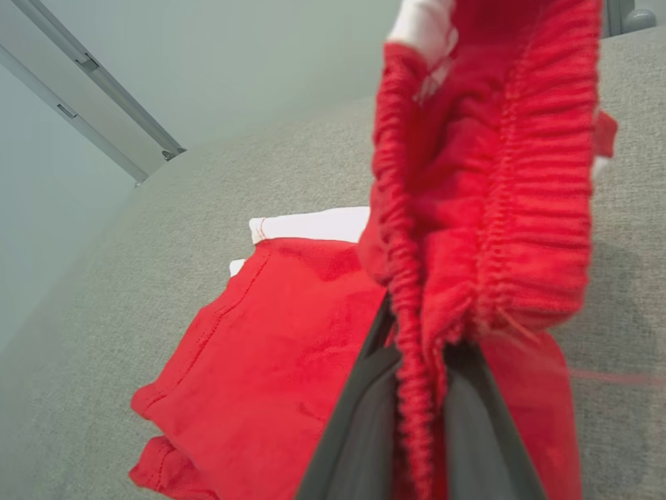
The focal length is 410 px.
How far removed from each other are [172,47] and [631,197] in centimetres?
83.9

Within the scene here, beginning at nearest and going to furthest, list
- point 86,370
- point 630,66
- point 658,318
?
point 658,318
point 630,66
point 86,370

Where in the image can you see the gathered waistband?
(489, 195)

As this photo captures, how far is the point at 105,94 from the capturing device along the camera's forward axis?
952 mm

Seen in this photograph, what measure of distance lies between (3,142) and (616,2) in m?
0.999

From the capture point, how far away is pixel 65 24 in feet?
2.847

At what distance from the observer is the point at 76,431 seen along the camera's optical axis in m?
0.300

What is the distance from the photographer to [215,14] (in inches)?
27.96

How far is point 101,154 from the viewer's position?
36.71 inches

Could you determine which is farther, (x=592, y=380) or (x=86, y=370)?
(x=86, y=370)

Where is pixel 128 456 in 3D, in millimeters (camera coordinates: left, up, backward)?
(116, -119, -253)

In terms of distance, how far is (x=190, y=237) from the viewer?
1.237ft

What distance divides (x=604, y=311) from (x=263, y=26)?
0.704 metres

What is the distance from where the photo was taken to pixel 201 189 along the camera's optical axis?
440mm

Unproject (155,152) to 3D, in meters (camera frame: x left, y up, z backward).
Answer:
(0.402, 0.225, -1.026)

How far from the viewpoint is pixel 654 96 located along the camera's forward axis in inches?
7.69

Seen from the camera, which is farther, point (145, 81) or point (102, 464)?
point (145, 81)

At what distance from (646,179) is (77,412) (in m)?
0.382
